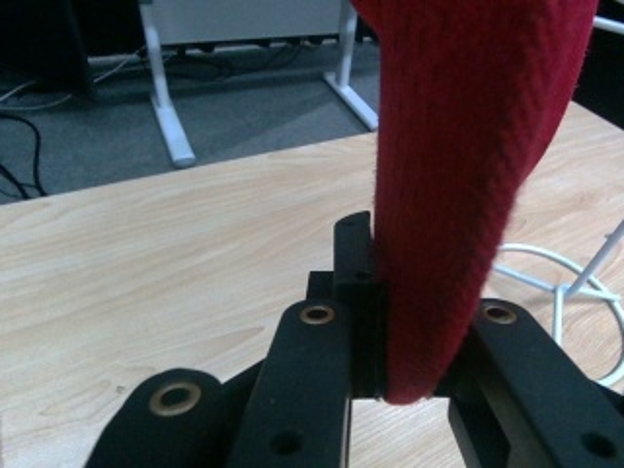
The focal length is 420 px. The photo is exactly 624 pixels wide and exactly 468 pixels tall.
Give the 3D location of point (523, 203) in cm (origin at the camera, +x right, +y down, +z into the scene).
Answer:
(21.6, -3.1, 41.6)

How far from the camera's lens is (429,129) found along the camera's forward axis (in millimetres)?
59

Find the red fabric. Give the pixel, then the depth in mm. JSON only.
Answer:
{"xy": [467, 147], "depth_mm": 56}

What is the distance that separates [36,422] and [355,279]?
0.807 ft

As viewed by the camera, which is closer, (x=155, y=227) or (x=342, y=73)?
(x=155, y=227)

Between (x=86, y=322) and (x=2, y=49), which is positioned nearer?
(x=86, y=322)

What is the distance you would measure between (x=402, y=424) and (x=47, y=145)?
156.5 centimetres

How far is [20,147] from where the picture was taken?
1.433m

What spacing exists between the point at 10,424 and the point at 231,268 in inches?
6.17

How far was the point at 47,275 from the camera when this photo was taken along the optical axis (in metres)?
0.315

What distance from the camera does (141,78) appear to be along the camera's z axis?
72.04 inches

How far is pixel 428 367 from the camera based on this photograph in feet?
0.259

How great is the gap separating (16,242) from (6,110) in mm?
1577

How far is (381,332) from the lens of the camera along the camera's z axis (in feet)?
0.272

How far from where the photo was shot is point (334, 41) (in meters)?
2.294

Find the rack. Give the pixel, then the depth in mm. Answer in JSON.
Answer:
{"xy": [613, 234], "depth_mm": 252}

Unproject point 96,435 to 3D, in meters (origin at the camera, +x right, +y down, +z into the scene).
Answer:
(-0.118, 0.111, 0.240)

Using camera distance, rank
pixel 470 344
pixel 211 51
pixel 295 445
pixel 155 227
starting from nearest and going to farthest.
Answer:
pixel 295 445 < pixel 470 344 < pixel 155 227 < pixel 211 51

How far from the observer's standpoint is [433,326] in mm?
74
